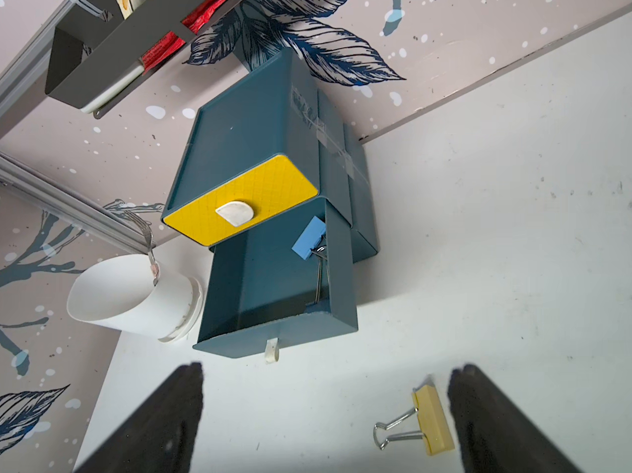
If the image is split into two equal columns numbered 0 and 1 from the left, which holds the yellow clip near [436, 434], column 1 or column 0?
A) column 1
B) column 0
A
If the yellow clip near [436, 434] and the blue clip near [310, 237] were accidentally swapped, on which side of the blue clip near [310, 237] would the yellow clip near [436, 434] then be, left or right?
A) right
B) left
B
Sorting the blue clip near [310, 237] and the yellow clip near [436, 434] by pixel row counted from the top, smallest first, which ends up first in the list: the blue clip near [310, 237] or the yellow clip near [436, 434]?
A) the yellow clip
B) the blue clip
B
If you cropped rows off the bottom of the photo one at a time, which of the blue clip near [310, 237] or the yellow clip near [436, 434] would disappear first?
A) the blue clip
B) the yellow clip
B
